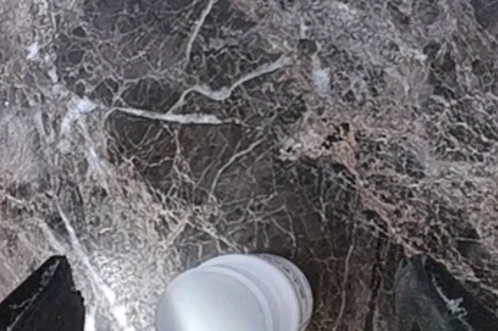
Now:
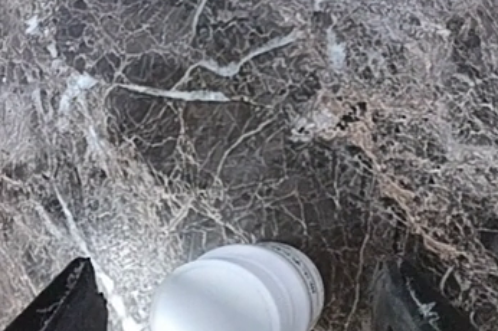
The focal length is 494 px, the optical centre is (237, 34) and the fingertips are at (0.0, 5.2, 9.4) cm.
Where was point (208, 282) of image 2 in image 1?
[205, 288]
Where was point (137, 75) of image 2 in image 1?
[134, 99]
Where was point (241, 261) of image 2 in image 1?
[236, 268]
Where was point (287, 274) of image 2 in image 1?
[278, 281]
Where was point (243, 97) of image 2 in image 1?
[235, 119]
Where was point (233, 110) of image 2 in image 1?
[226, 131]
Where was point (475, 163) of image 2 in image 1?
[451, 177]
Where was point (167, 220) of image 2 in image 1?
[165, 235]
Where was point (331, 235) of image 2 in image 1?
[318, 246]
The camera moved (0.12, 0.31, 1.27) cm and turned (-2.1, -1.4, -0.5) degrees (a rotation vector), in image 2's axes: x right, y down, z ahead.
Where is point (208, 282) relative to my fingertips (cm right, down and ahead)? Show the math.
Match in image 1: (205, 288)
Lens distortion: too large to triangulate
Depth ~ 9.1 cm
Right of the camera ~ -0.6 cm
Down from the camera ~ 5.0 cm
Offset = (right, down, depth) - fingertips = (-0.6, 5.0, 9.1) - (0.0, 5.2, 9.4) = (-0.6, -0.2, -0.3) cm
Between the fingers? yes
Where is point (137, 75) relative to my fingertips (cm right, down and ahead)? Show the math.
Match in image 1: (134, 99)
Lens distortion: small
With the camera's turn undone = (134, 99) rotated by (2.1, 1.4, 0.5) degrees = (146, 80)
Disparity in x = 146 - 137 = 9 px, too small to triangulate
Depth ~ 18.3 cm
Right of the camera = (x - centre x) * depth / focal length = (137 - 237) * 18.3 / 494 = -3.7 cm
Down from the camera = (y - centre y) * depth / focal length = (75 - 34) * 18.3 / 494 = 1.5 cm
Offset = (right, down, depth) - fingertips = (-3.7, 1.5, 18.3) - (0.0, 5.2, 9.4) = (-3.7, -3.7, 8.9) cm
Between the fingers? no
